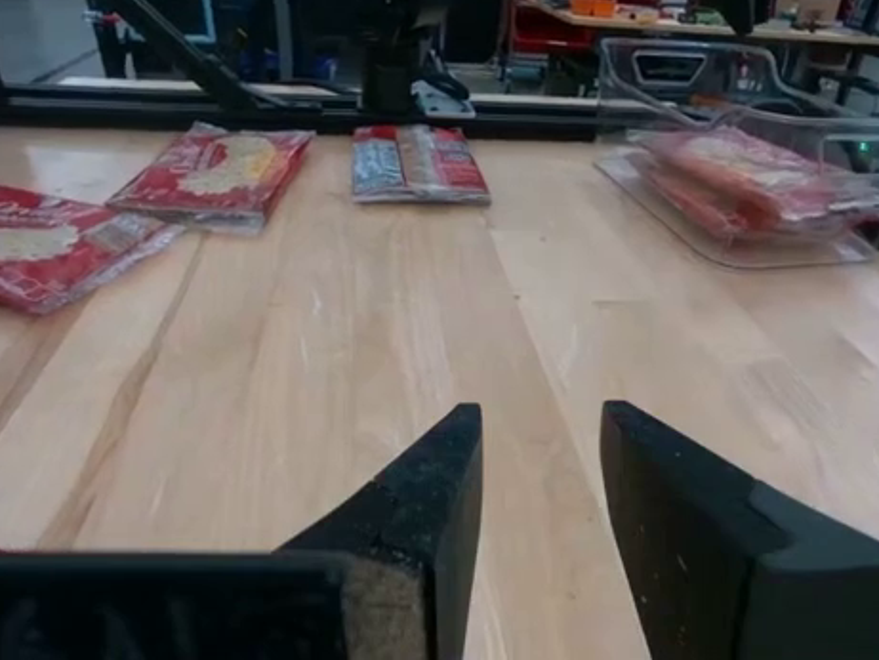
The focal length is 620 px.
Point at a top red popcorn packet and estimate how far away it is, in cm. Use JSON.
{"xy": [212, 185], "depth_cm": 42.9}
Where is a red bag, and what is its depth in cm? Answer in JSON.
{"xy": [414, 165], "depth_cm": 49.7}
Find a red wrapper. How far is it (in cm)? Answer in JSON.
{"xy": [16, 248], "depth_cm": 33.3}
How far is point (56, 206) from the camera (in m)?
0.378
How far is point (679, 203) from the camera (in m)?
0.473
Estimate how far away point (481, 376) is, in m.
0.298
